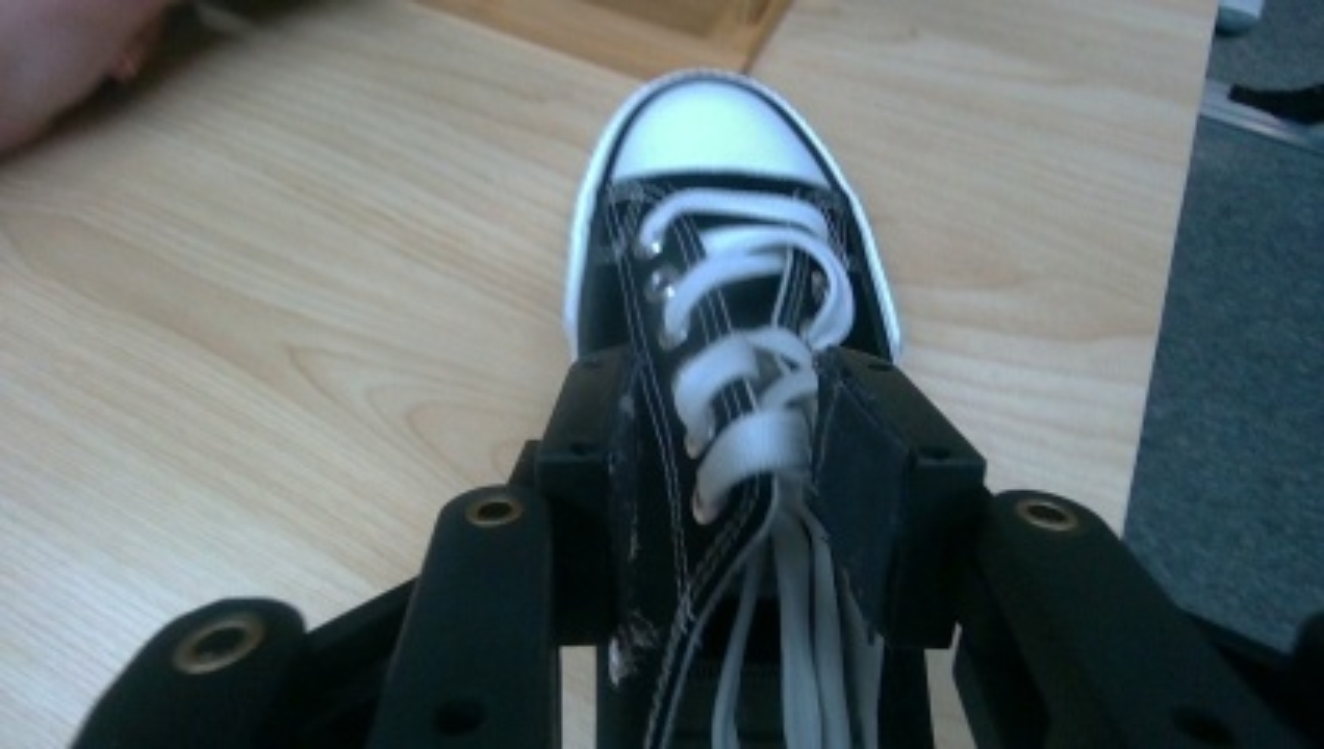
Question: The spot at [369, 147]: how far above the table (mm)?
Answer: 0

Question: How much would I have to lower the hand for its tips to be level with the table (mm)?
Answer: 84

